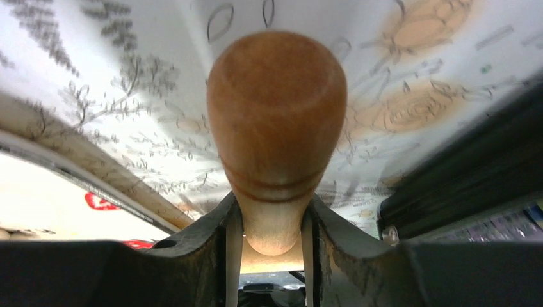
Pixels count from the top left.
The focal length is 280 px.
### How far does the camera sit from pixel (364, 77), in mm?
90 mm

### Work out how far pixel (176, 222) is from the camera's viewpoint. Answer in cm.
20.9 cm

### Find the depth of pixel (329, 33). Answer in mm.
75 mm

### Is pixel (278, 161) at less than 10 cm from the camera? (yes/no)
Yes

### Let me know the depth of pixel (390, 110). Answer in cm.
10.6 cm

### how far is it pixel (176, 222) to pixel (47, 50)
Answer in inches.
6.1 in

